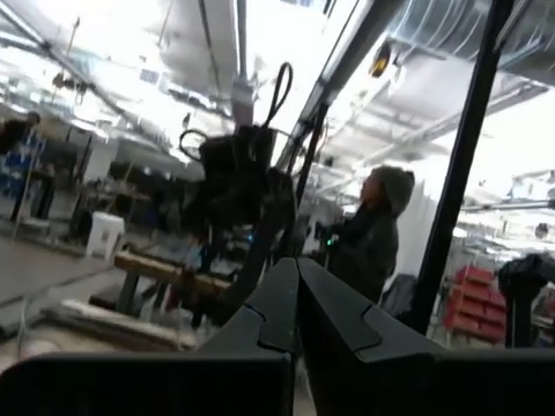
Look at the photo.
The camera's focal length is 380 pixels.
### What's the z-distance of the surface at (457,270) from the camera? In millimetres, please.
Close to 5802 millimetres.

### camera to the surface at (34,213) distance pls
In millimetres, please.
It's roughly 5175 millimetres from the lens.

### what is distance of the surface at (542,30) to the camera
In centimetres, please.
220.0 centimetres.

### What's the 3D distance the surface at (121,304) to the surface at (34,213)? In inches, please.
Approximately 168.0 inches.

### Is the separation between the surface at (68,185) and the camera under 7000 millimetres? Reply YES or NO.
YES.

